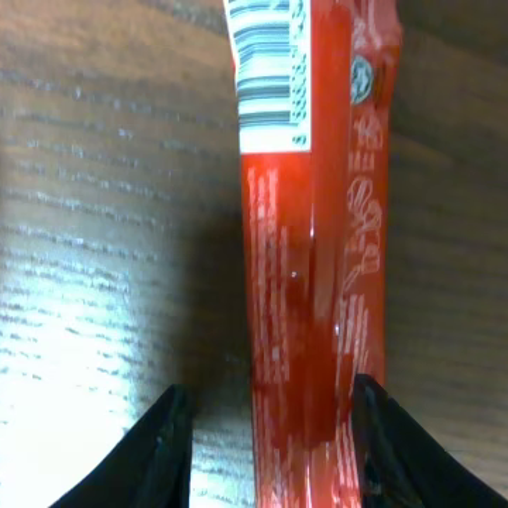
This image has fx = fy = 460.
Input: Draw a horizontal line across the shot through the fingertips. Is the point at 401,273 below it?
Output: No.
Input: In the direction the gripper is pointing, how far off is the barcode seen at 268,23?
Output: 0.5 inches forward.
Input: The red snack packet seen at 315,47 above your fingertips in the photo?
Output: Yes.
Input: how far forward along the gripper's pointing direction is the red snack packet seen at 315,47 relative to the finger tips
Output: The red snack packet seen at 315,47 is 0.4 inches ahead.
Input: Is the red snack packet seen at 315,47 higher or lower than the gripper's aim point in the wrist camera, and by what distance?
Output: You need 2.8 inches up.
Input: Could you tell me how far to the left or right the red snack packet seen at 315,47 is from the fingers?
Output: Just about 0.4 inches to the right.
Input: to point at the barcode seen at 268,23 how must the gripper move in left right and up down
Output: Shift it 0.1 inches to the right and 2.9 inches up.
